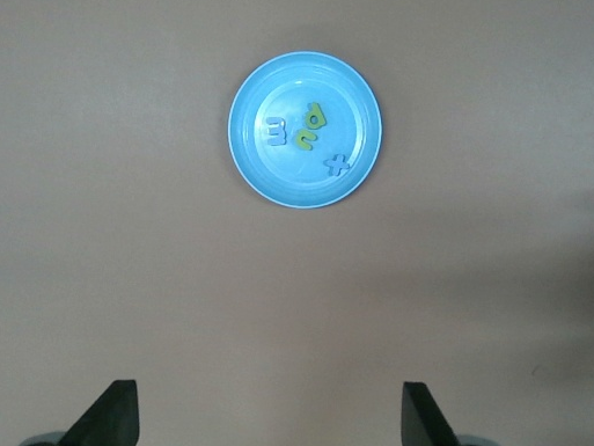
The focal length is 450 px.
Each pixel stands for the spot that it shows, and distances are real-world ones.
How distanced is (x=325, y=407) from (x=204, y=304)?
24.2 centimetres

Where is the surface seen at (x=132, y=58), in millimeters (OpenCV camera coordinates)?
(-219, -219, 603)

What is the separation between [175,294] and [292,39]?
38.9 cm

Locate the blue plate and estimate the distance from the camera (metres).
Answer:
(271, 176), 0.612 metres

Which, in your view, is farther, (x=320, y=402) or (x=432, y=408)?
(x=320, y=402)

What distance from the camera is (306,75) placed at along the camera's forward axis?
589mm

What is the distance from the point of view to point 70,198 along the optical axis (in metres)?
0.636

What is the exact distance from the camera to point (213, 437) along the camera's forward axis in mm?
688

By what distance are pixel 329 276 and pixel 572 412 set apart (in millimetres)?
425

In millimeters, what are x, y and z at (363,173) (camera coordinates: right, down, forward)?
(87, -65, 596)

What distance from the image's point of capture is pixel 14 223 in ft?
2.113

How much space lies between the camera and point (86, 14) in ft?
1.954

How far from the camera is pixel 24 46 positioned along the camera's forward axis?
605 mm

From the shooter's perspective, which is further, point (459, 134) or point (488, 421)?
point (488, 421)

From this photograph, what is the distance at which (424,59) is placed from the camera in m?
0.590

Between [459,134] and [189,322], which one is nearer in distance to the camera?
[459,134]

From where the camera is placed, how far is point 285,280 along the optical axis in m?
0.643

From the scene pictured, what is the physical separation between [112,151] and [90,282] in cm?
19.5
